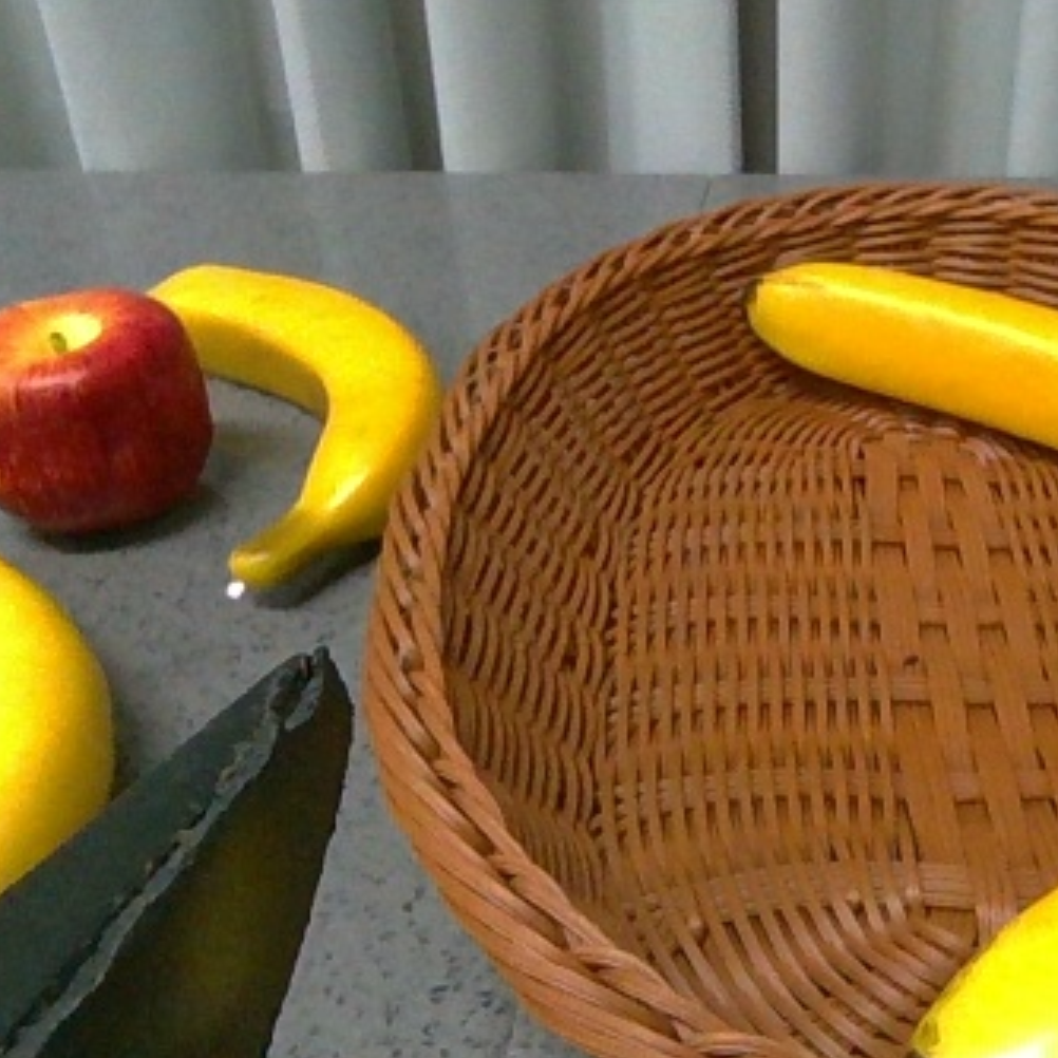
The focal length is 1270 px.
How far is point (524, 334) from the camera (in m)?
0.347
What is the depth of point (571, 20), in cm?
64.7
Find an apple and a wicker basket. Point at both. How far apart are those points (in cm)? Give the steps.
Apple: at (77, 391), depth ≈ 35.2 cm
Wicker basket: at (768, 669), depth ≈ 31.4 cm
Offset in the image plane ≈ 20.4 cm
Depth offset = 35.2 - 31.4 = 3.8 cm
Distance = sqrt(offset in the image plane^2 + depth offset^2) = sqrt(20.4^2 + 3.8^2) = 20.8 cm
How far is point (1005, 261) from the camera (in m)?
0.419
